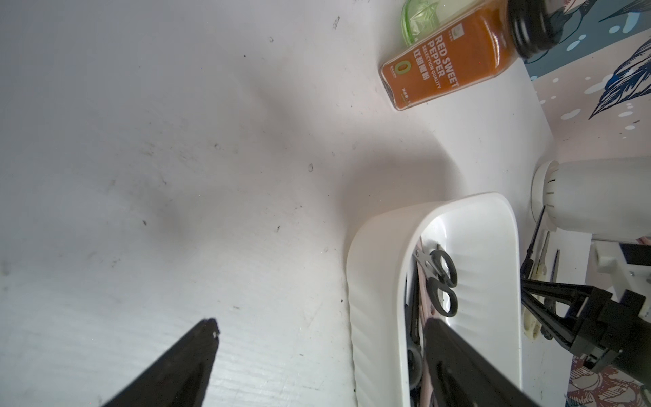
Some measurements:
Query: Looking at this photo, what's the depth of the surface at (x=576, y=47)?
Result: 36.6 cm
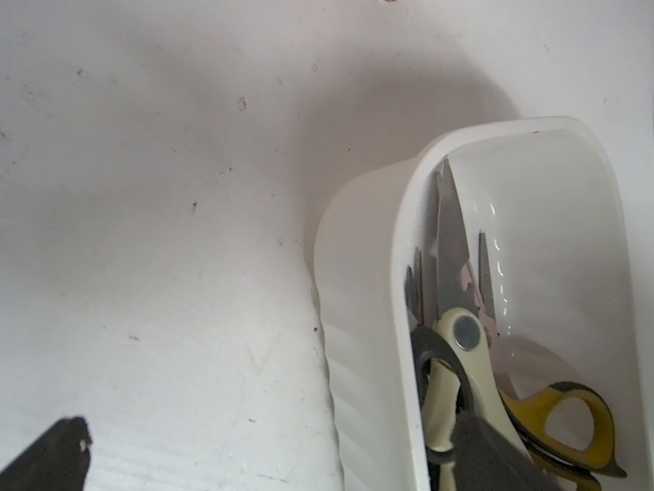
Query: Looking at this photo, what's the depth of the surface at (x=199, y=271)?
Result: 16.1 cm
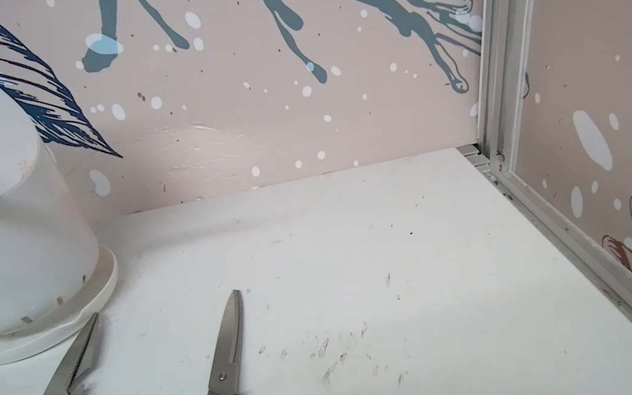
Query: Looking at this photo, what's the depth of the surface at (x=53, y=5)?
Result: 42.5 cm
